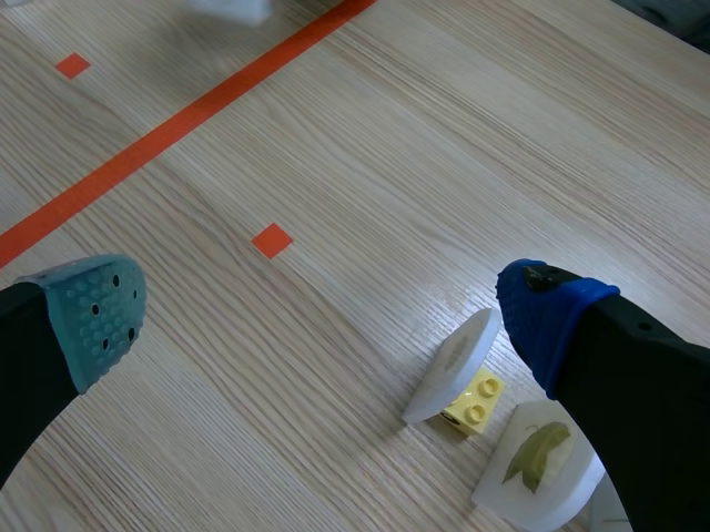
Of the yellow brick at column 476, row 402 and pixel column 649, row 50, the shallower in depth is the yellow brick at column 476, row 402.
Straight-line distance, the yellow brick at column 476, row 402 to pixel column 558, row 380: 0.145 metres.
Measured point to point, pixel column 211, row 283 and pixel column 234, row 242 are 0.031 metres apart.
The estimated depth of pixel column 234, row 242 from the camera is 0.279 metres.
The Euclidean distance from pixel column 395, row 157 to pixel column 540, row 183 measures 0.108 metres.
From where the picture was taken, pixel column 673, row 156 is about 0.335 metres away.
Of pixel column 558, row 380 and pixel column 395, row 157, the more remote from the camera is pixel column 395, row 157.
